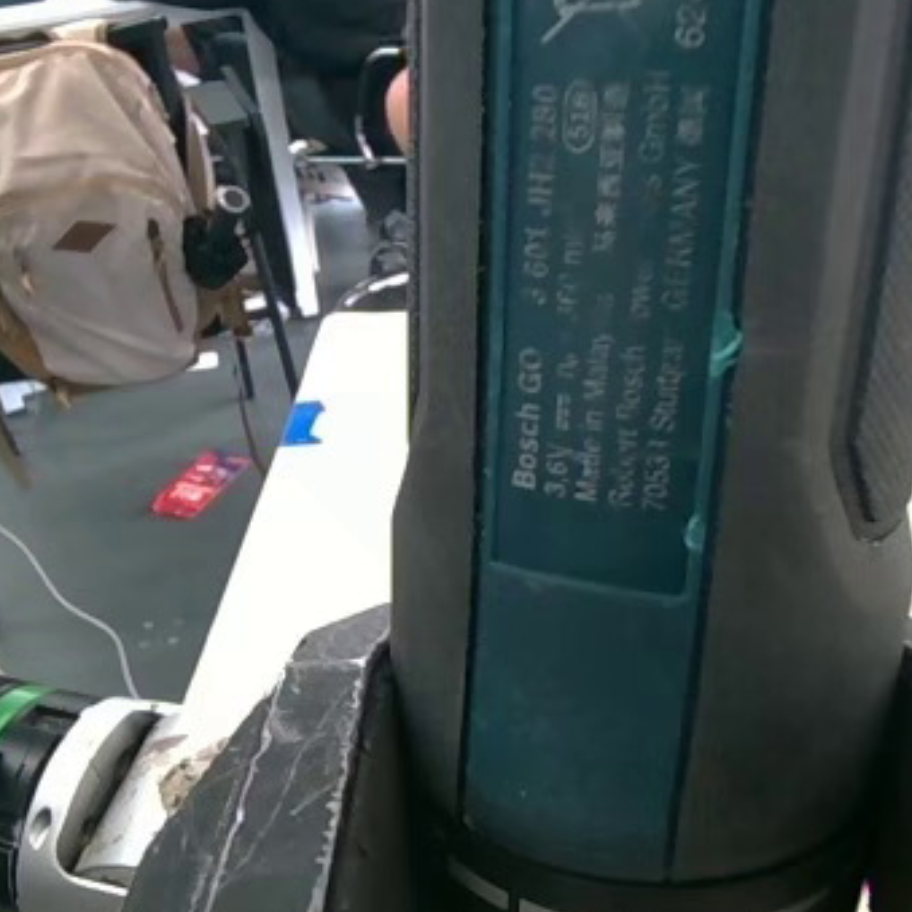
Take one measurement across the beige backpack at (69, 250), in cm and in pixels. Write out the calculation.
Actual size ≈ 39.5 cm
Endpoints: (48, 42), (84, 385)
Size in pixels = √((84 − 48)² + (385 − 42)²) = 345 px
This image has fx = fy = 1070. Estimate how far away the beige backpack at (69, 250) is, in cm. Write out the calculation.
Distance = focal length × actual size ÷ size in pixels = 1070 × 39.5 ÷ 345 = 122.5 cm
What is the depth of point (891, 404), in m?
0.063
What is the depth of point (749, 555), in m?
0.063
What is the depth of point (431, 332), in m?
0.065
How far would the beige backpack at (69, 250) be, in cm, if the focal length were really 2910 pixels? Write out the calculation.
Distance = focal length × actual size ÷ size in pixels = 2910 × 39.5 ÷ 345 = 333.2 cm
